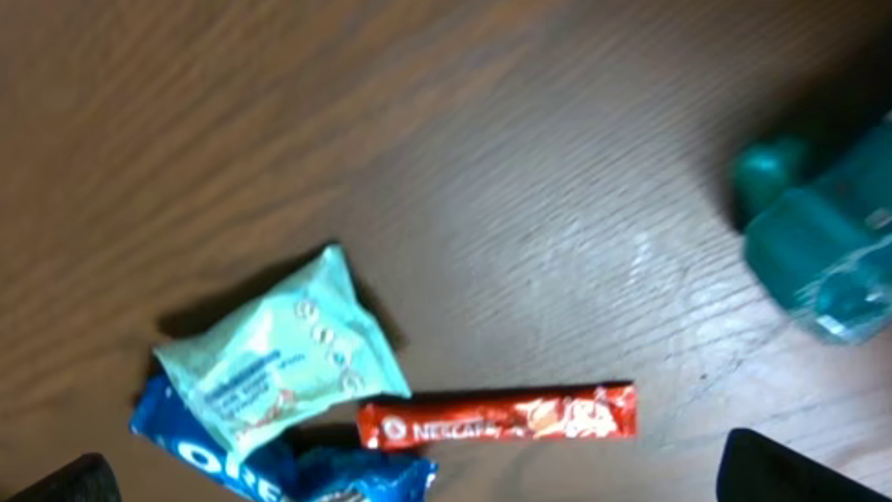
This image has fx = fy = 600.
After the blue Oreo biscuit pack at column 350, row 480 and the bottle at column 869, row 207 trade places, the blue Oreo biscuit pack at column 350, row 480 ends up on which side of where it started in the image, left or right?
(A) left
(B) right
Answer:
B
Moving straight from the camera at a steady speed, which of the blue Oreo biscuit pack at column 350, row 480 or the bottle at column 869, row 207 would be reached sooner?
(A) the bottle
(B) the blue Oreo biscuit pack
Answer:
A
From which side should air be blown at the bottle at column 869, row 207 to move it toward the photo's middle, right or left?
(A) left
(B) right
Answer:
B
With two side-by-side cameras at this spot, which would have the smaller pixel offset between views: the packet at column 293, row 356 or the bottle at column 869, row 207?
(A) the bottle
(B) the packet
Answer:
B
In standard image coordinates, where y grows downward, which of the bottle at column 869, row 207 or the blue Oreo biscuit pack at column 350, row 480 has the smaller y value?
(A) the blue Oreo biscuit pack
(B) the bottle
Answer:
B
If a wipe transition reveals the image starting from the left edge, is the gripper revealed after or before the packet at column 293, row 356?
(A) before
(B) after
Answer:
B
